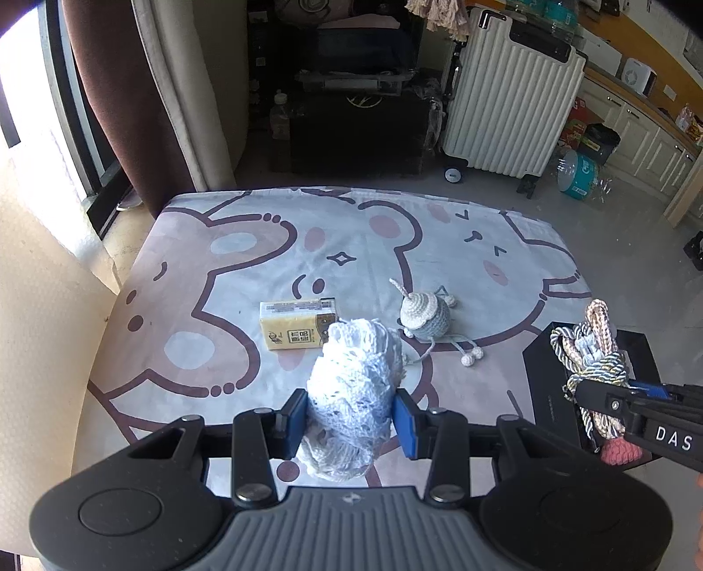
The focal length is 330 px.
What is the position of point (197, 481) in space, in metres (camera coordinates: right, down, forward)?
(-0.034, 0.035, 0.060)

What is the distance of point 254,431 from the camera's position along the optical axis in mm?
88

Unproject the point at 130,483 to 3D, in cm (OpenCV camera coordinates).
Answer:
(-4.9, 3.6, 5.4)

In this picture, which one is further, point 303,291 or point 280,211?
point 280,211

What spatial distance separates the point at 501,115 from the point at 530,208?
306 millimetres

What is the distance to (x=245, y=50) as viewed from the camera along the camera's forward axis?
590 mm

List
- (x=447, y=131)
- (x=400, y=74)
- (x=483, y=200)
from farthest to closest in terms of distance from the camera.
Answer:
(x=483, y=200) > (x=447, y=131) > (x=400, y=74)

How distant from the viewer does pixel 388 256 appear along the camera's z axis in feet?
1.416

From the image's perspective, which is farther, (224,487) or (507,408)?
(507,408)

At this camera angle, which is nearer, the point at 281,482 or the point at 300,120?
the point at 281,482

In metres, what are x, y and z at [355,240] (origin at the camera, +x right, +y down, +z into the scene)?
(0.007, -0.111, 0.444)

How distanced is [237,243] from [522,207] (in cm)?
83.0

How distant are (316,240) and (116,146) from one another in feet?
1.096

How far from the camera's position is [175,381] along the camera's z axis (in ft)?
1.024

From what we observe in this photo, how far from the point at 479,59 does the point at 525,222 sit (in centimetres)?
46.1

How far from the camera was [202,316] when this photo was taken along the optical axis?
35.8 cm

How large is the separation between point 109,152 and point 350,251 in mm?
529

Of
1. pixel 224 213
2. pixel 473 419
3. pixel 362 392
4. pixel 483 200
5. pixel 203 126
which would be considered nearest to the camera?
pixel 362 392

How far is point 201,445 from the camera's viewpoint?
0.278ft

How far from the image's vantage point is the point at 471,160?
32.19 inches

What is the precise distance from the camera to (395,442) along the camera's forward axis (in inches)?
11.64

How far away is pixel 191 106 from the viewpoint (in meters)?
0.339

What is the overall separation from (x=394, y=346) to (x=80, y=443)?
371mm
